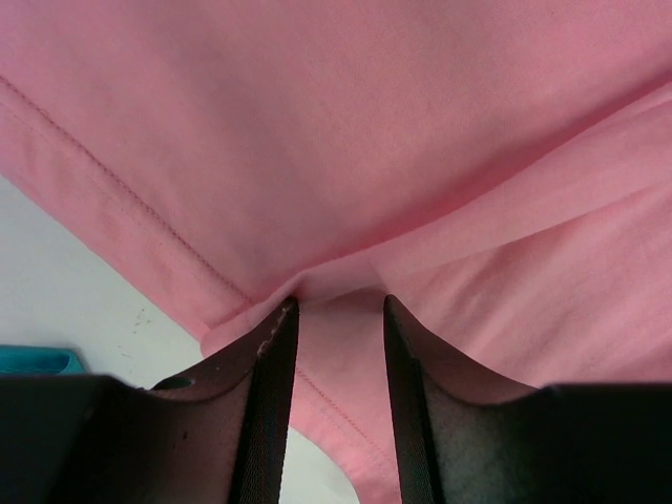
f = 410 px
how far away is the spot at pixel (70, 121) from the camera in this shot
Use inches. 5.0 in
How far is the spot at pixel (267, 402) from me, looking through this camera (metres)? 0.090 m
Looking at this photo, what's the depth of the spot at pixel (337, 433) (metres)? 0.188 m
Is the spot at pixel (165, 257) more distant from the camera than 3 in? yes
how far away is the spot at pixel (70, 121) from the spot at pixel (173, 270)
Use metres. 0.058 m
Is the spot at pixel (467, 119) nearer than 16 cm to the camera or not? yes
